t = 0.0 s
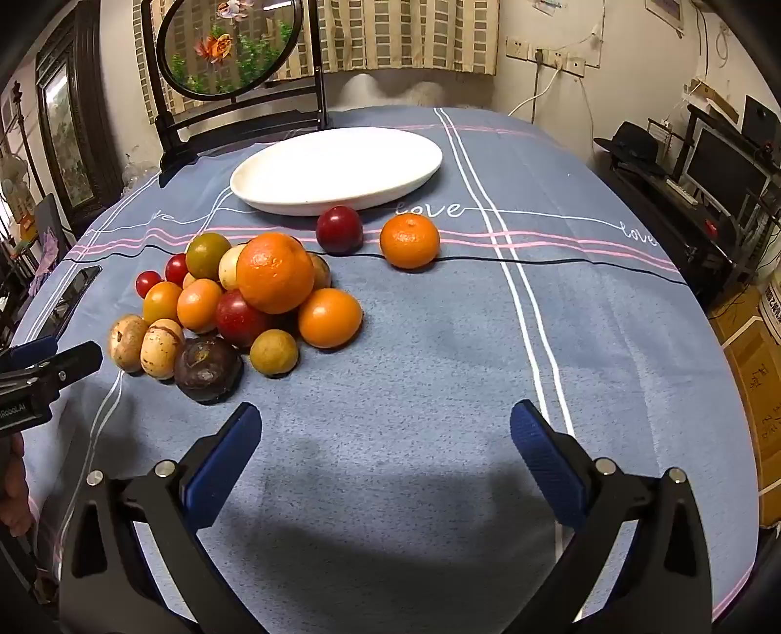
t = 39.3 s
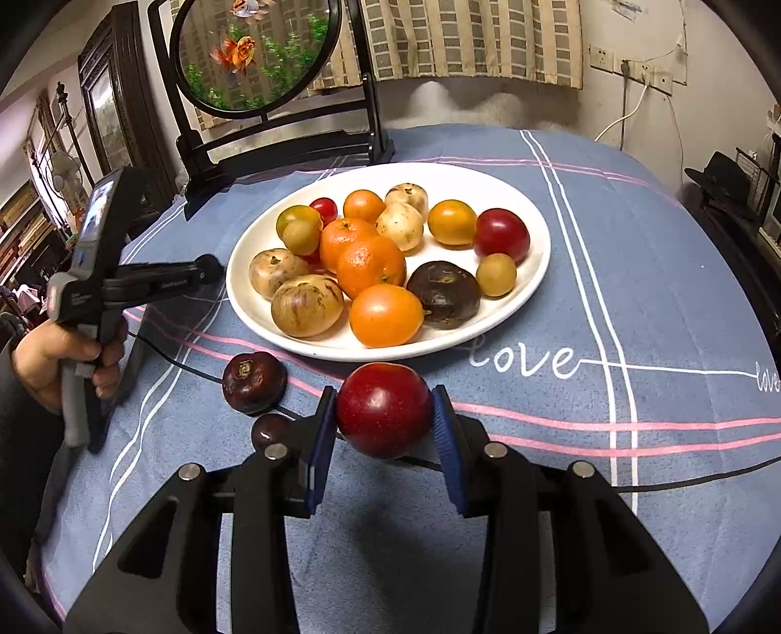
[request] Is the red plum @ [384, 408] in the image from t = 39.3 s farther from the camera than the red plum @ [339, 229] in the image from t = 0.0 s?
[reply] no
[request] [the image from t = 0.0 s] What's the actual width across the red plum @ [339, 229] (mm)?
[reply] 38mm
